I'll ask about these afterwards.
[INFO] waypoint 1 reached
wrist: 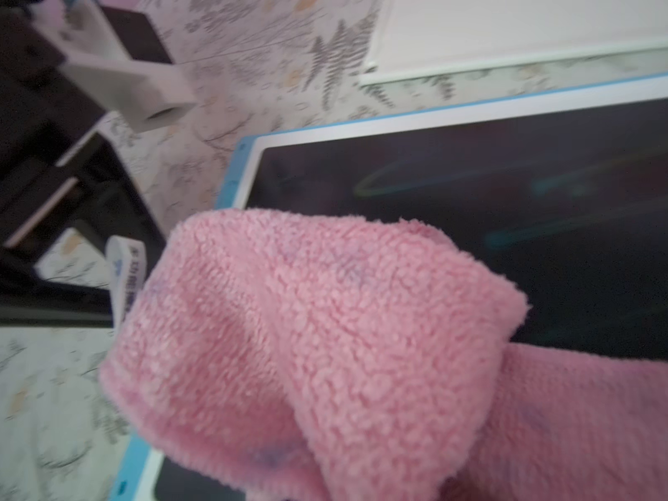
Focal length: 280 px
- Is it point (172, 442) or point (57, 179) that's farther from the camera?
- point (57, 179)
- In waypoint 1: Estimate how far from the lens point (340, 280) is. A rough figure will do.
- 7 cm
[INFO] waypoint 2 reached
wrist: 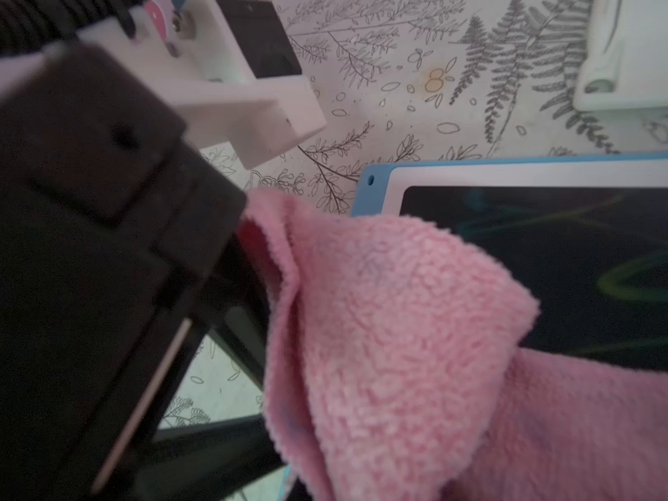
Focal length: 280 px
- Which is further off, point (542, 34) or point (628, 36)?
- point (542, 34)
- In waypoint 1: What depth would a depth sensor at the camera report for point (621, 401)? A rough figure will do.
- 7 cm
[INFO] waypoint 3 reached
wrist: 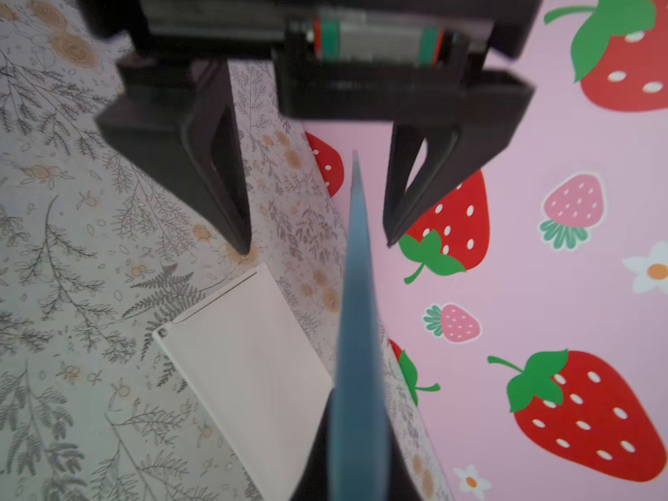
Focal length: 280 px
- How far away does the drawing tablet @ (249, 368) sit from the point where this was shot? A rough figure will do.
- 36 cm
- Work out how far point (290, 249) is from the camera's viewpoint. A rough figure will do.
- 48 cm
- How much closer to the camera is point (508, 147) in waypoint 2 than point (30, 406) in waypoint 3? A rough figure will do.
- 11 cm
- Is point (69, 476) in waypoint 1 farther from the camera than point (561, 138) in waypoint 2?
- yes
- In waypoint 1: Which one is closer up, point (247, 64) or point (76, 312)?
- point (76, 312)
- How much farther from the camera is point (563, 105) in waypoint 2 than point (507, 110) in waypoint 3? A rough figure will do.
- 4 cm
